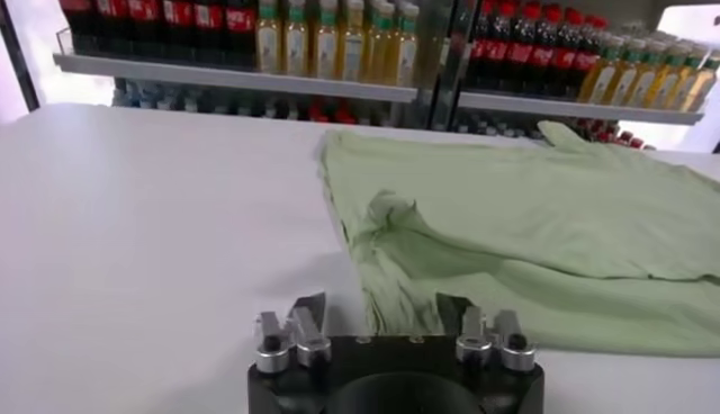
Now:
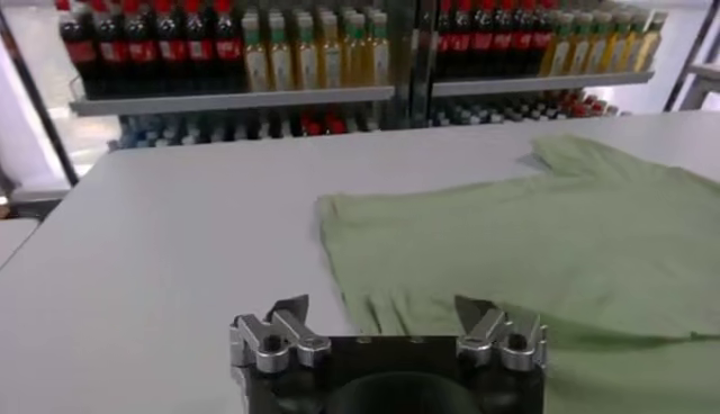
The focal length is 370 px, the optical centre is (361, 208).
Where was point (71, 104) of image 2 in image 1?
[55, 55]
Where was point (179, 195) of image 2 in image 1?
[121, 167]
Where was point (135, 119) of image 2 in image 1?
[133, 87]
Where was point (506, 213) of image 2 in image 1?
[550, 253]
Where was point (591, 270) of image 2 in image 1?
[680, 360]
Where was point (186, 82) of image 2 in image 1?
[188, 51]
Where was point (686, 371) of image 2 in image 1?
out of view
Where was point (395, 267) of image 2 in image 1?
[390, 312]
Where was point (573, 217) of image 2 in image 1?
[641, 272]
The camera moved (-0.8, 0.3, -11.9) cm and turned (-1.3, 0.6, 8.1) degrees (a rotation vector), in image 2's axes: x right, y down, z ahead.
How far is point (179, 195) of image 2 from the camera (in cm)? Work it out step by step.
In image 1: (121, 167)
Lens distortion: small
With the camera's turn undone = (121, 167) rotated by (1.3, -0.6, -8.1) degrees = (111, 193)
Shift in x = 111 - 179 = -68 px
Pixels from centre = 111 - 361 = -250 px
Depth = (focal length * move right - pixels from centre * move ahead) / shift = (370 * (-0.8) - (-250) * (-11.9)) / (-68) = (-296 - 2975) / (-68) = -3271 / (-68) = 48.1 cm
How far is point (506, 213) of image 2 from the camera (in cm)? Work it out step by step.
In image 1: (550, 253)
Lens distortion: small
With the camera's turn undone = (550, 253) rotated by (1.3, -0.6, -8.1) degrees = (549, 218)
Shift in x = 549 - 506 = 43 px
Pixels from centre = 549 - 361 = 188 px
Depth = (focal length * move right - pixels from centre * move ahead) / shift = (370 * (-0.8) - 188 * (-11.9)) / 43 = (-296 - (-2237.2)) / 43 = 1941.2 / 43 = 45.1 cm
